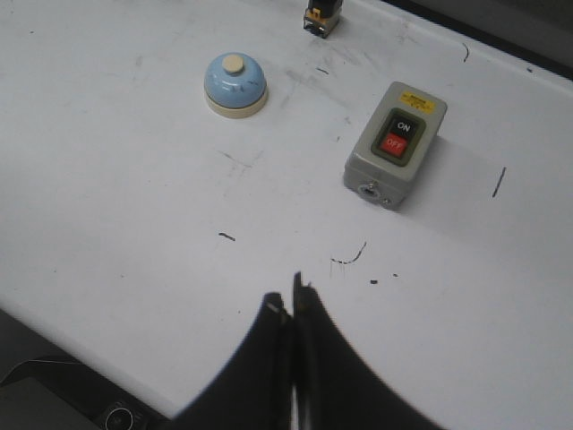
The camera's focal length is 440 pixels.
<question>How far is the spot at pixel x=276, y=182 from where the picture was taken in meters? Roughly is fine. Digits only.</question>
<answer>0.41</answer>
<question>Depth check: which is nearer the camera, the spot at pixel x=139, y=347 or the spot at pixel x=537, y=256?</question>
<answer>spot at pixel x=139, y=347</answer>
<question>What is the depth separation between the spot at pixel x=355, y=275 and the spot at pixel x=94, y=102, the farther of the two in meters? Roughly is fine. Digits only.</question>
<answer>0.06</answer>
